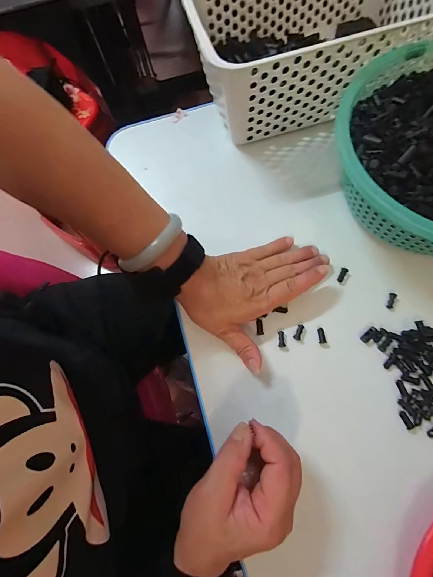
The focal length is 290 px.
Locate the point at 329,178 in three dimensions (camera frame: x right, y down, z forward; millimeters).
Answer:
(145, -141, 368)

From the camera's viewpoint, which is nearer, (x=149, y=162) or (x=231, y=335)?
(x=231, y=335)

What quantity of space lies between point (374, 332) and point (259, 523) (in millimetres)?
200

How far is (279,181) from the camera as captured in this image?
372 mm

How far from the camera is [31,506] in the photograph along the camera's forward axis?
21.3 centimetres

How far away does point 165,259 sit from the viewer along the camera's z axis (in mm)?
257

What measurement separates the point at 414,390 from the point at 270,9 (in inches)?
20.55

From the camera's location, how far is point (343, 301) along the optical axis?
1.034 feet

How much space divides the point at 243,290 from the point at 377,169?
170mm

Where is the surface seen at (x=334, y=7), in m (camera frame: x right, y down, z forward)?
(0.175, -0.416, 0.427)

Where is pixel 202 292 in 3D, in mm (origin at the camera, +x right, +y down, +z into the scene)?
(-13, 4, 274)

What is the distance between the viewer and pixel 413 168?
0.260 metres

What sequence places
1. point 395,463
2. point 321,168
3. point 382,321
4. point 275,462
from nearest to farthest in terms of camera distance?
point 275,462 < point 395,463 < point 382,321 < point 321,168

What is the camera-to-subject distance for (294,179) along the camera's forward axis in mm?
371

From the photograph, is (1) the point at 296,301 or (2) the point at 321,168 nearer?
(1) the point at 296,301

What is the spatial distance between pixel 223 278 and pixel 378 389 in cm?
18.8

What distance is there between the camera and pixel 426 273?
306 millimetres

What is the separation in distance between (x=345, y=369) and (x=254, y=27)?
485mm

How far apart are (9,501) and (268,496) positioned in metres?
0.172

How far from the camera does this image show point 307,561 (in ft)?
0.817

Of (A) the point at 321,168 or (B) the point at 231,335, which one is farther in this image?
(A) the point at 321,168

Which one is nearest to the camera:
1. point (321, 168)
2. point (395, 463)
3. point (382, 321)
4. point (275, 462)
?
point (275, 462)

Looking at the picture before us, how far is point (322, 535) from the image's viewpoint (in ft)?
0.812
